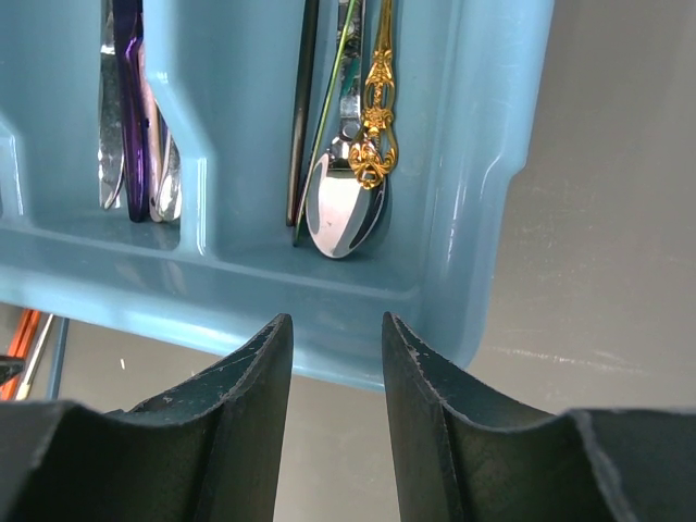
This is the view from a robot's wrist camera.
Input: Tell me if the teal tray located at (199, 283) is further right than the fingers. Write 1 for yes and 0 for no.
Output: 0
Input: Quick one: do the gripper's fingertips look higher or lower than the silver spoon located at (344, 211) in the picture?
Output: lower
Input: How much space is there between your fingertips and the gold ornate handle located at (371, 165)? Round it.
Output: 10cm
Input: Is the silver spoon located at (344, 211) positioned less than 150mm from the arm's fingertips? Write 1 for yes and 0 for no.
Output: 1
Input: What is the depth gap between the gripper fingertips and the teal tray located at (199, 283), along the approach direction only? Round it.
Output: 4cm
